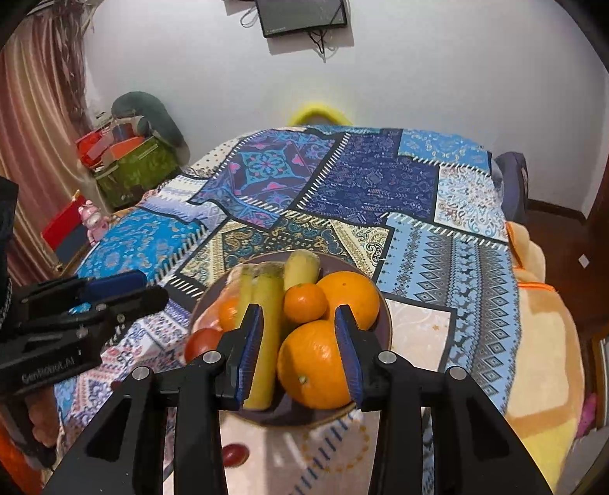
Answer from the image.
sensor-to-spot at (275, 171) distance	430 mm
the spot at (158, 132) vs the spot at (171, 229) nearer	The spot at (171, 229)
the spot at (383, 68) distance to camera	853 mm
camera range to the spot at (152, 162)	1214 mm
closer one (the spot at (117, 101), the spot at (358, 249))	The spot at (358, 249)
